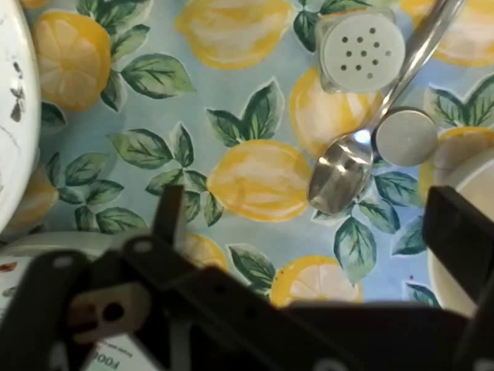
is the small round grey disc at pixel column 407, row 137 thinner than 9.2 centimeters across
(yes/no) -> Yes.
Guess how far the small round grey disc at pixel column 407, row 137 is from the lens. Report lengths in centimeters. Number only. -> 32
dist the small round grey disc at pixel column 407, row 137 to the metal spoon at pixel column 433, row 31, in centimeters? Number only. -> 7
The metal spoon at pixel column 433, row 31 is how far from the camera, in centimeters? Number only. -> 31
